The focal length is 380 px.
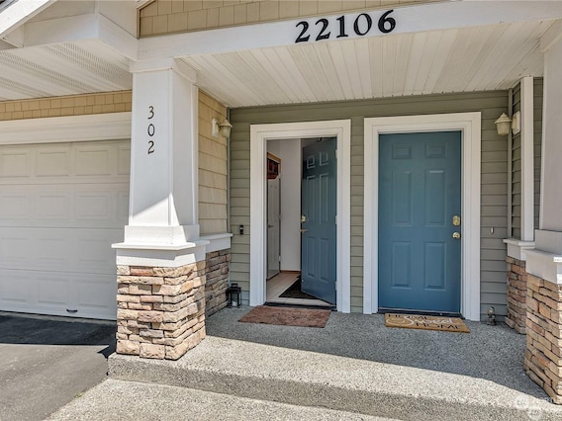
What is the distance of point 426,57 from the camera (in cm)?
289

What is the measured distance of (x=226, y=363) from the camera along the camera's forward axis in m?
2.71

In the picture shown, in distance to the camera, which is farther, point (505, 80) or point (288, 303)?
point (288, 303)

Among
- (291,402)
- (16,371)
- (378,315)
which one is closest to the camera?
(291,402)

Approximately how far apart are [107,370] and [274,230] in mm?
3770

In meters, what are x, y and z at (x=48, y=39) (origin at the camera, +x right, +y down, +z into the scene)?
(-1.65, -1.22, 2.64)

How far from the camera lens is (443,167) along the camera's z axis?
3.89 meters

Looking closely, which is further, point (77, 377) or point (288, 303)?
point (288, 303)

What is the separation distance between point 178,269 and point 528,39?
2.93 m

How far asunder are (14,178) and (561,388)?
547 cm

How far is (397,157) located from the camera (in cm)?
399

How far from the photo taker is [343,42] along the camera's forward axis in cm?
263

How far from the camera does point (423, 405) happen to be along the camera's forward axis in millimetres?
2248

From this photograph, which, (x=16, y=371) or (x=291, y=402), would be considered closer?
(x=291, y=402)

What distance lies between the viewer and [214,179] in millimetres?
3894

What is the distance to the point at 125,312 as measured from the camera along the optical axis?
2.84 metres

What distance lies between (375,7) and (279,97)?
152cm

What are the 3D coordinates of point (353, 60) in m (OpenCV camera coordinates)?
(0.57, -1.17, 2.94)

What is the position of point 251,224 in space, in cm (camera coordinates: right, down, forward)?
(-33, 16, 425)

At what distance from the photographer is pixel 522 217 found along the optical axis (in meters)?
3.35

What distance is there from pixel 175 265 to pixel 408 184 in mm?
2529

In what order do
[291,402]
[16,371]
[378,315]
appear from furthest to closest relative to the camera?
[378,315], [16,371], [291,402]

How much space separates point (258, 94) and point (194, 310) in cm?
218
